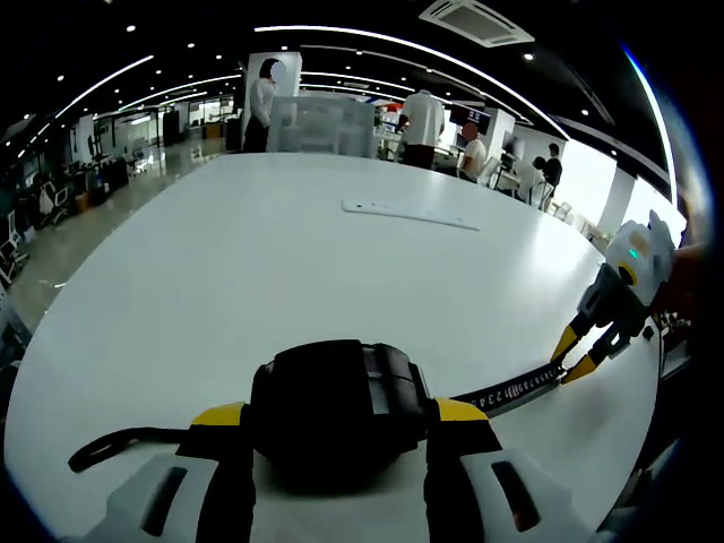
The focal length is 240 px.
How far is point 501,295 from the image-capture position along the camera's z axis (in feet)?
0.883

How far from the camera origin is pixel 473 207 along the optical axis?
55.2cm

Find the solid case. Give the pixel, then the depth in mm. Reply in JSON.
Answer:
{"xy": [341, 396], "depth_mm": 71}

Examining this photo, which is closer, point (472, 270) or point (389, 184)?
point (472, 270)

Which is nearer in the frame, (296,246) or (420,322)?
(420,322)

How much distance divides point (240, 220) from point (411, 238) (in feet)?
0.826

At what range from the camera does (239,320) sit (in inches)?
7.30

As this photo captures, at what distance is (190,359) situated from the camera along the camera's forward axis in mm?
149

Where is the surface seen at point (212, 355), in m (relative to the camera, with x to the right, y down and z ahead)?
(-0.103, 0.053, 0.156)

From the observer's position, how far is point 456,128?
3.055 m

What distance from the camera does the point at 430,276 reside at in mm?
274

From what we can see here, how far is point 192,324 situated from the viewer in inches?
6.80

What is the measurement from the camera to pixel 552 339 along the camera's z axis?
0.218 metres

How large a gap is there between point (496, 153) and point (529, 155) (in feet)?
6.452

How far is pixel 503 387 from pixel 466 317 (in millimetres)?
91

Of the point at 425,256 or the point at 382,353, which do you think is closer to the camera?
the point at 382,353

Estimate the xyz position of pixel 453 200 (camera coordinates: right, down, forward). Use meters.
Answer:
(0.272, -0.221, 0.558)

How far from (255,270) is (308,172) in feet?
1.314
